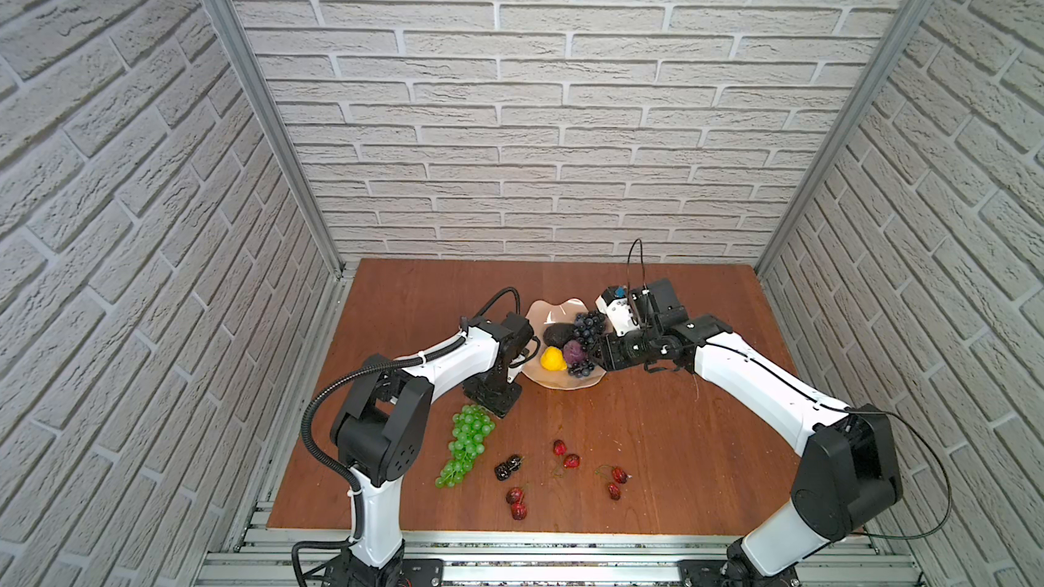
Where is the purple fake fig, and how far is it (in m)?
(573, 351), 1.001 m
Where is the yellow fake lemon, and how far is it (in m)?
(552, 357), 0.999 m
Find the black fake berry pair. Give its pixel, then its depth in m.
(503, 471), 0.861 m
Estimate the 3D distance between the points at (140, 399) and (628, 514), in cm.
80.5
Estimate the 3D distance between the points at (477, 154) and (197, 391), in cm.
71.4
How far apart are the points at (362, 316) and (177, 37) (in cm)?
63.0
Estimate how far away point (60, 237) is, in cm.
51.4
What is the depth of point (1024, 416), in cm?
60.6
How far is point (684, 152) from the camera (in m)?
1.03
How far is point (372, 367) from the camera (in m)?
0.53
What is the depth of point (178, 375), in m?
0.70
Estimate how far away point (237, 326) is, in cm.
84.5
